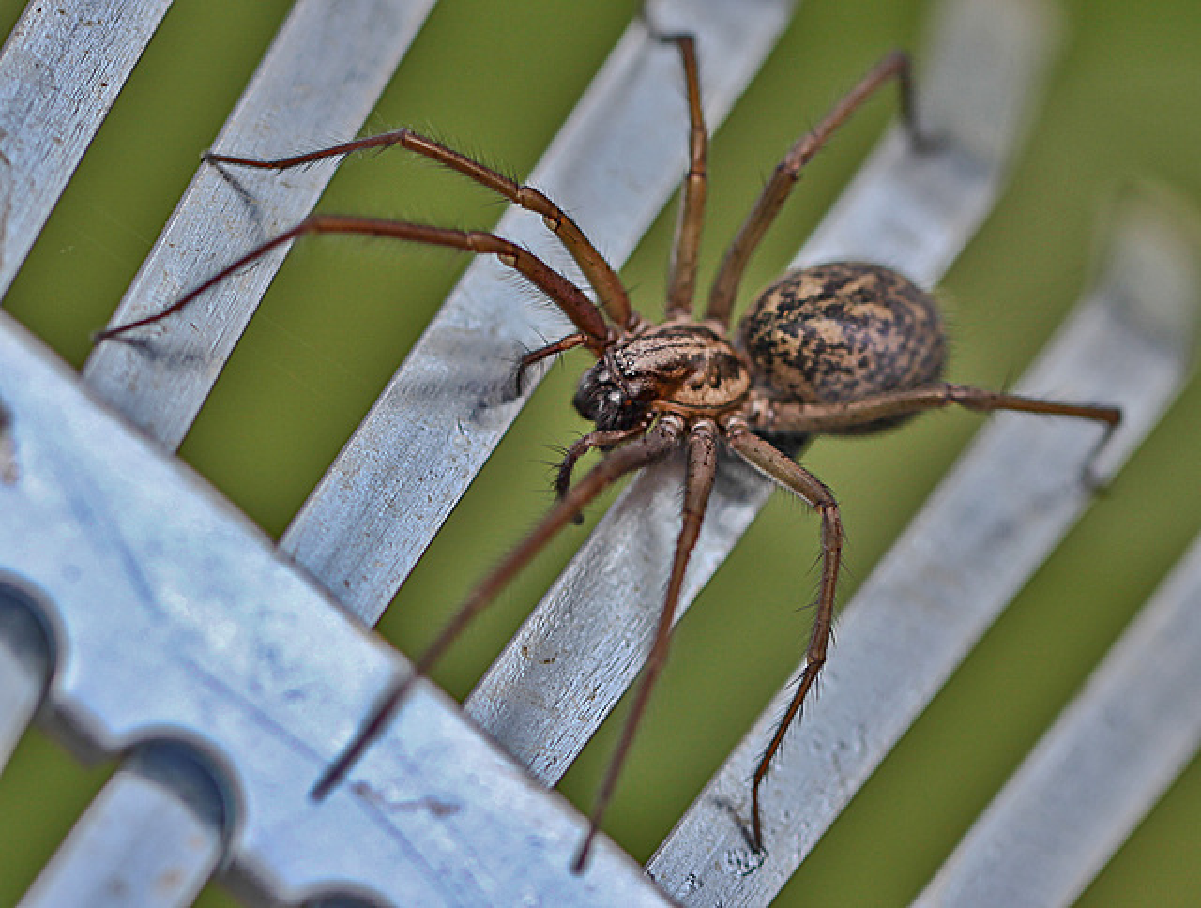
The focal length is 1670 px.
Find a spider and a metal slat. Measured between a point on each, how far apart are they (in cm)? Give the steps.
Spider: pixel (691, 374), depth ~ 7.3 cm
Metal slat: pixel (946, 582), depth ~ 7.0 cm
Difference across the image ~ 1.4 cm
Depth difference = 7.3 - 7.0 = 0.3 cm
Total distance = sqrt(difference across the image**2 + depth difference**2) = sqrt(1.4**2 + 0.3**2) = 1.4 cm
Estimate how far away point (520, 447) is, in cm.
7.5
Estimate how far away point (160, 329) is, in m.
0.062
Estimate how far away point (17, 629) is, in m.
0.057
